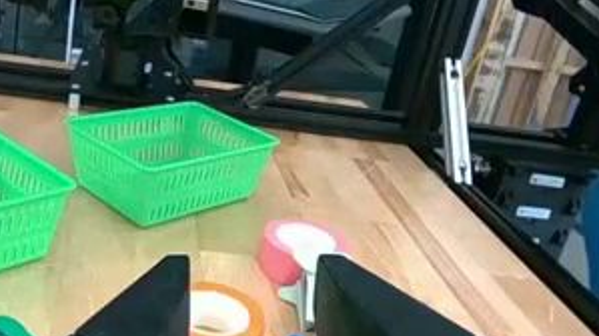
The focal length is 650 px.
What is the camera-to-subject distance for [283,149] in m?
0.73

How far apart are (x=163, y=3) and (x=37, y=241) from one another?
0.23m

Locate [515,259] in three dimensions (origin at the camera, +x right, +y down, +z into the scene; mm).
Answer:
(184, 79, 602)

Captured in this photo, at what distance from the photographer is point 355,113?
83.0 centimetres

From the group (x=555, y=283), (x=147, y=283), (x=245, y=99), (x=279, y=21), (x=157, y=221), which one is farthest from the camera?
(x=279, y=21)

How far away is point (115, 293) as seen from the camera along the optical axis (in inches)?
15.82

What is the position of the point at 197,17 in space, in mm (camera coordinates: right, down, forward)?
(-91, -134, 568)

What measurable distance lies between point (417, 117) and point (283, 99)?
0.527 ft

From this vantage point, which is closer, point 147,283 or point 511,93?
point 147,283

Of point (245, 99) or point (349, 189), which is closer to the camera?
point (349, 189)

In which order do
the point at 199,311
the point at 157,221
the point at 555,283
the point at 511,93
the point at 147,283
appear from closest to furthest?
the point at 147,283
the point at 199,311
the point at 157,221
the point at 555,283
the point at 511,93

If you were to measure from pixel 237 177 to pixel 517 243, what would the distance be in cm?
26.1

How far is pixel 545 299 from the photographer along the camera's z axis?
54.6cm

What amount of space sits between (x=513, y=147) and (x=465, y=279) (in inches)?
13.22

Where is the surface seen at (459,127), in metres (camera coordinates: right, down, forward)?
(0.174, -0.046, 0.761)

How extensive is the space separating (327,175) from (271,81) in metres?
0.15

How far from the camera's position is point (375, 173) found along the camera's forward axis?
724mm

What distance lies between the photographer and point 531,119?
3.77m

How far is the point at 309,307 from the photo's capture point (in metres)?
0.44

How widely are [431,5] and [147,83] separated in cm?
33.7

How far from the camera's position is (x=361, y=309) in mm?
86

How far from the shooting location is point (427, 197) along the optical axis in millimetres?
696

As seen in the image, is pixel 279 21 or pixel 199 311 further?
pixel 279 21
